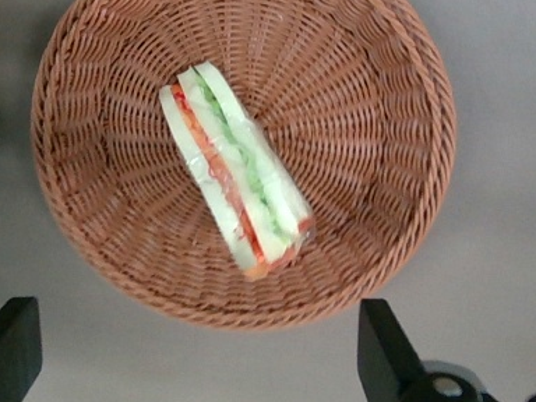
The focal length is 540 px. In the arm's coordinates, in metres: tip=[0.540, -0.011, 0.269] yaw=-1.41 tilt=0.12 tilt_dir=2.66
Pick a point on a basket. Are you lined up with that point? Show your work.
Basket: pixel (378, 42)
Going straight down, the gripper lands at: (244, 135)
Error right in the image ~ 0.090 m
Error up in the image ~ 0.055 m
Image right, in the arm's axes = (cos(yaw), sin(yaw)) = (cos(-1.41), sin(-1.41)) = (0.160, -0.987)
Image up, in the arm's axes = (-sin(yaw), cos(yaw)) = (0.987, 0.160)
Move = error right * image right + error up * image up = 0.090 * (0.160, -0.987) + 0.055 * (0.987, 0.160) = (0.069, -0.080) m
New position = tip + move = (0.540, -0.011) + (0.069, -0.080) = (0.609, -0.091) m
Length of the move = sqrt(0.069**2 + (-0.080)**2) = 0.106 m
Lined up (within 0.02 m)? 0.106 >= 0.02, so no
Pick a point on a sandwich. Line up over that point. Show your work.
Sandwich: pixel (233, 168)
Going straight down, the gripper lands at: (244, 135)
Error right in the image ~ -0.006 m
Error up in the image ~ -0.016 m
Image right, in the arm's axes = (cos(yaw), sin(yaw)) = (cos(-1.41), sin(-1.41)) = (0.160, -0.987)
Image up, in the arm's axes = (-sin(yaw), cos(yaw)) = (0.987, 0.160)
Move = error right * image right + error up * image up = -0.006 * (0.160, -0.987) + (-0.016) * (0.987, 0.160) = (-0.017, 0.003) m
New position = tip + move = (0.540, -0.011) + (-0.017, 0.003) = (0.523, -0.008) m
Length of the move = sqrt((-0.017)**2 + 0.003**2) = 0.017 m
Lined up before the move (within 0.02 m)? 0.017 < 0.02, so yes
